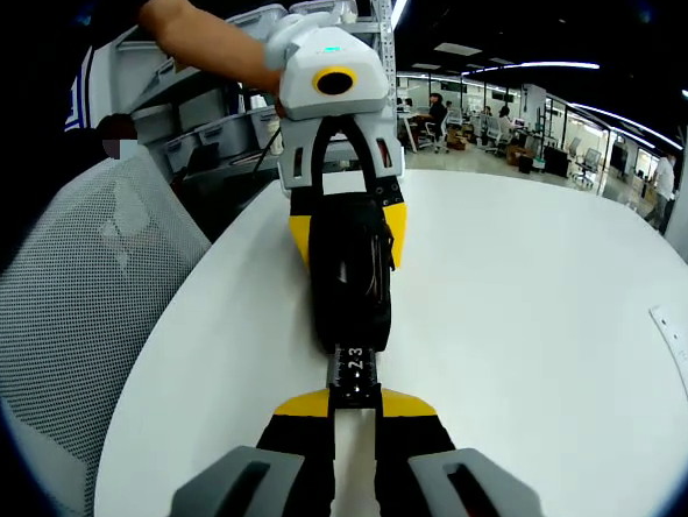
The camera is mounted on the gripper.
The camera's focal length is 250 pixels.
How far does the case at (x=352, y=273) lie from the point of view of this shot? 13.2 centimetres
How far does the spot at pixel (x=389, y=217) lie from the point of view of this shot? 18.1 centimetres
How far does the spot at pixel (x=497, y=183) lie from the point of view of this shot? 43.1 centimetres
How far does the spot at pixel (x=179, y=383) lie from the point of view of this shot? 13.9 centimetres
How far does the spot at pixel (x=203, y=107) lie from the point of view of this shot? 153.5 centimetres
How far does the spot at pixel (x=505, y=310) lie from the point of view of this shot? 16.9 centimetres
